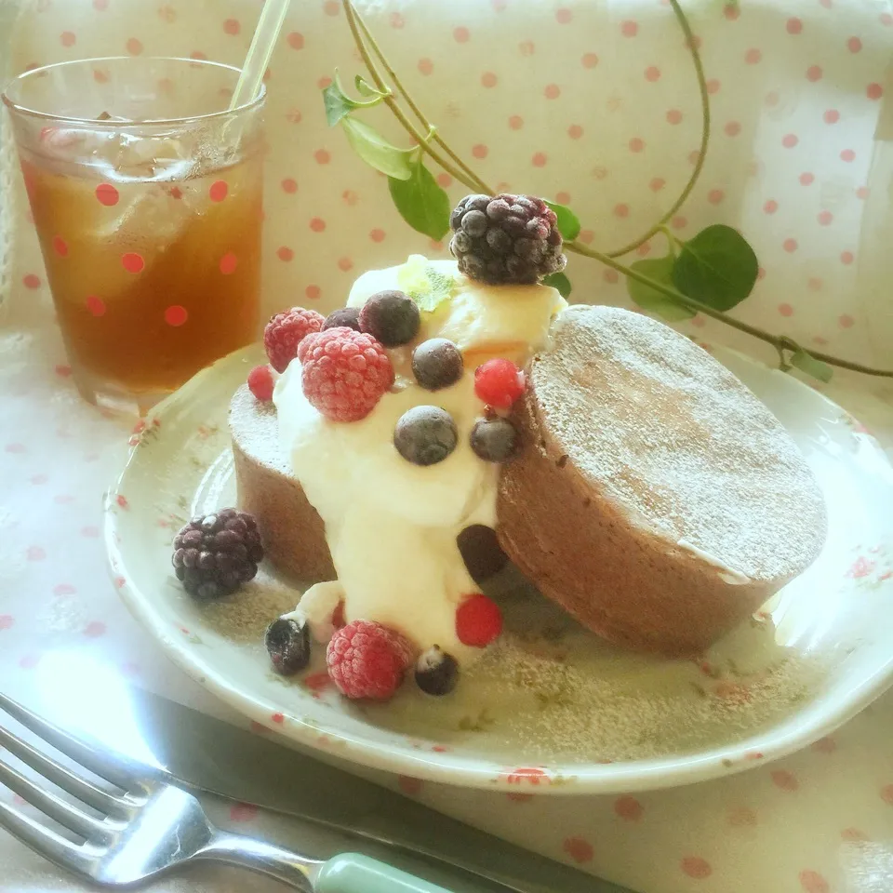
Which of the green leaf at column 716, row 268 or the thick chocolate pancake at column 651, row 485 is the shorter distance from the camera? Going with the thick chocolate pancake.
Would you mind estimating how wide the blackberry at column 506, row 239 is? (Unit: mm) 20 mm wide.
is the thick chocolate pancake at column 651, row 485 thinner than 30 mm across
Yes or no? No
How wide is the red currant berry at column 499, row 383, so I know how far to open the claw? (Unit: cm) Probably around 1.1 cm.
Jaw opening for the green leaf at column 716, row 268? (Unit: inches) Probably around 0.9 in.
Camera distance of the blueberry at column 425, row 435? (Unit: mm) 265 mm, roughly.
